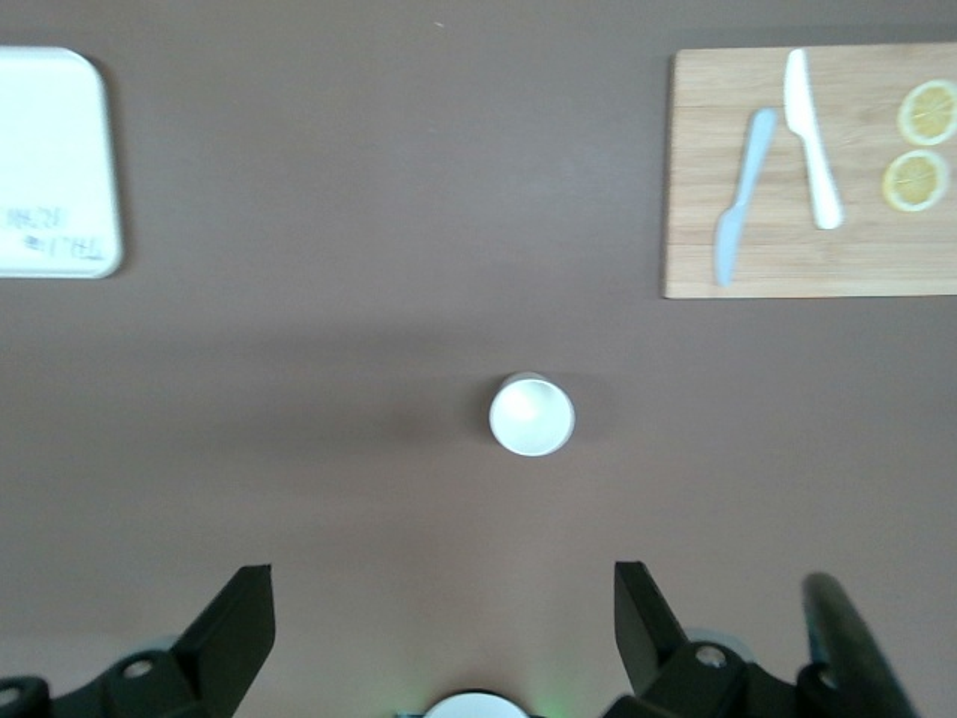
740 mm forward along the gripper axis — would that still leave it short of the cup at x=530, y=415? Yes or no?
no

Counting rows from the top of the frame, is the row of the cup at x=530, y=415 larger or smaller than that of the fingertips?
smaller

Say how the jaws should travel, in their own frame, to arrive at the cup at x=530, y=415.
60 mm right, 36 mm down and 386 mm forward

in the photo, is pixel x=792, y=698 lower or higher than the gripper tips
lower

